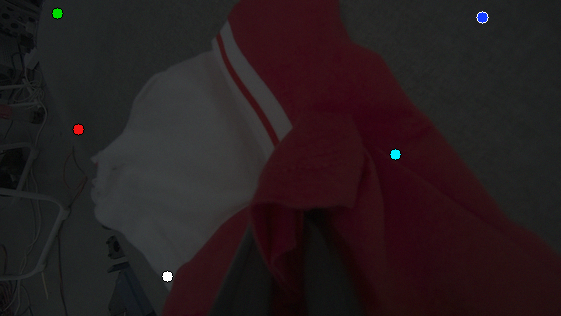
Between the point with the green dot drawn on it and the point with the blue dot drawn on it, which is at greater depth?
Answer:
The point with the green dot drawn on it.
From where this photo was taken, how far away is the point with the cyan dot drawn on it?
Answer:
Roughly 80 mm.
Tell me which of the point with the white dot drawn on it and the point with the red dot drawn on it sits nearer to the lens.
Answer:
The point with the white dot drawn on it.
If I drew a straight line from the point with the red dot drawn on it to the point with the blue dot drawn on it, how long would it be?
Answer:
Roughly 309 mm.
